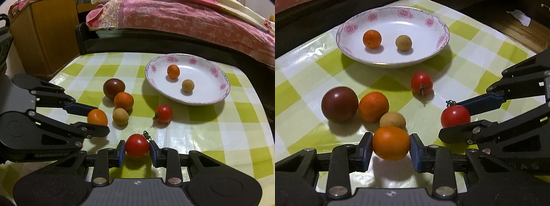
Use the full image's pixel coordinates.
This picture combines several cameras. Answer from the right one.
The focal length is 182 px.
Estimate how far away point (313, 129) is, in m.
0.198
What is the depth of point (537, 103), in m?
0.203
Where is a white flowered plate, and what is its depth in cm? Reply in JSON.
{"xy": [428, 18], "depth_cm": 30.6}
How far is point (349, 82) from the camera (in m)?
0.248
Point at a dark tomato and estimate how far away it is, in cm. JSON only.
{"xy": [339, 104], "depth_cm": 18.2}
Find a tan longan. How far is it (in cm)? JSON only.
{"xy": [403, 43], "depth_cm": 26.9}
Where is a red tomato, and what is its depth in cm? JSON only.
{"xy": [422, 83], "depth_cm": 21.3}
